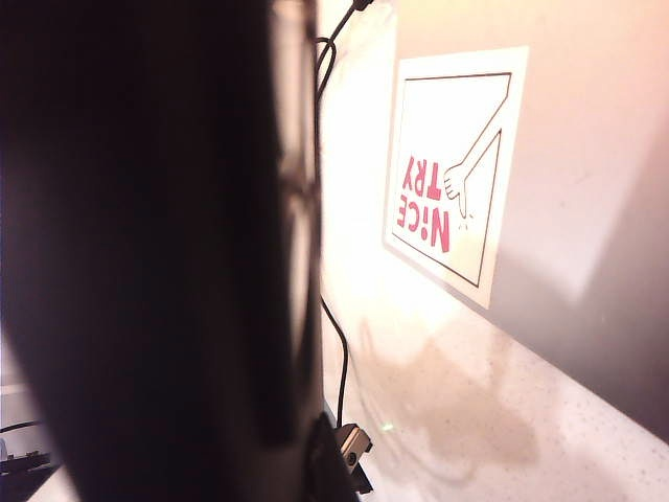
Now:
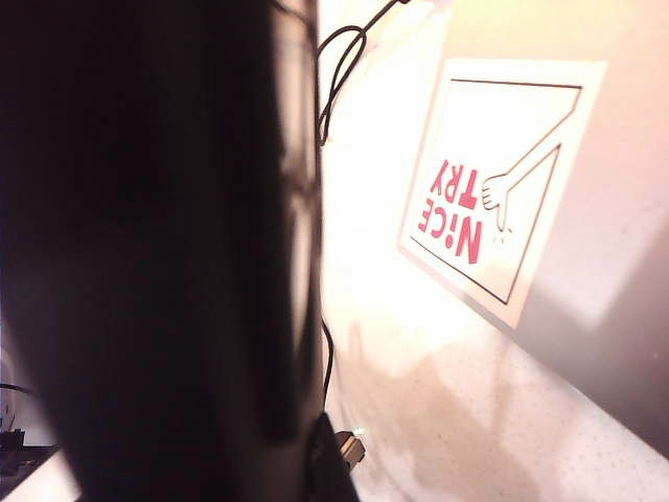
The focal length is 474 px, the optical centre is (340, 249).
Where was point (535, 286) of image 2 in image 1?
[498, 267]
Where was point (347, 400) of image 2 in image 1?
[366, 394]
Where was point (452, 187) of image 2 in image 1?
[419, 182]
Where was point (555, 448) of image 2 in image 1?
[546, 418]
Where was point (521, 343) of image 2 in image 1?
[496, 323]
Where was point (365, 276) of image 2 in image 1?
[365, 275]
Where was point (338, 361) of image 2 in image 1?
[353, 359]
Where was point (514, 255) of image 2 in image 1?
[478, 240]
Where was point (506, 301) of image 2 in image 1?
[477, 284]
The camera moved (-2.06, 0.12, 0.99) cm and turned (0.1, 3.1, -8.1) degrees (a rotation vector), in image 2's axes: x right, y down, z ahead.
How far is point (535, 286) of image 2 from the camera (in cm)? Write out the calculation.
In image 1: (498, 267)
Lens distortion: small
With the camera's turn undone = (498, 267) rotated by (-0.1, -3.1, 8.1) degrees = (466, 287)
Parallax in x = 466 - 535 = -69 px
Pixels from centre = 466 - 340 = 126 px
Depth = (focal length × move right - pixels from centre × move ahead) / parallax = (474 × (-2.06) - 126 × 0.99) / (-69) = (-976.44 - 124.74) / (-69) = -1101.18 / (-69) = 16.0 cm
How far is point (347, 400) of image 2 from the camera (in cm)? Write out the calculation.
In image 1: (366, 394)
Lens distortion: small
With the camera's turn undone = (366, 394) rotated by (-0.1, -3.1, 8.1) degrees = (320, 395)
Parallax in x = 320 - 347 = -27 px
Pixels from centre = 320 - 340 = -20 px
Depth = (focal length × move right - pixels from centre × move ahead) / parallax = (474 × (-2.06) - (-20) × 0.99) / (-27) = (-976.44 - (-19.8)) / (-27) = -956.64 / (-27) = 35.4 cm
